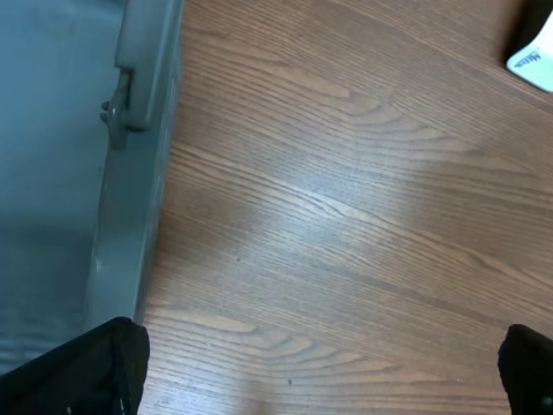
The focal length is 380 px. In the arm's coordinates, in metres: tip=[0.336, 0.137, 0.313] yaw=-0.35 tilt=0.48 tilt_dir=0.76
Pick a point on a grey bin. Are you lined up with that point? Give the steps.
Grey bin: at (59, 173)
Spot straight below the gripper: (252, 231)
Error right in the picture ~ -0.185 m
Error up in the picture ~ 0.058 m
Picture right, in the arm's axes = (cos(yaw), sin(yaw)) = (cos(-0.35), sin(-0.35)) = (0.939, -0.343)
Picture up, in the arm's axes = (-sin(yaw), cos(yaw)) = (0.343, 0.939)
Move = error right * picture right + error up * picture up = -0.185 * (0.939, -0.343) + 0.058 * (0.343, 0.939) = (-0.154, 0.118) m
Goal = tip + move = (0.336, 0.137) + (-0.154, 0.118) = (0.182, 0.255) m
Distance to move = sqrt((-0.154)**2 + 0.118**2) = 0.194 m
Lined up (within 0.02 m)? 0.194 >= 0.02, so no
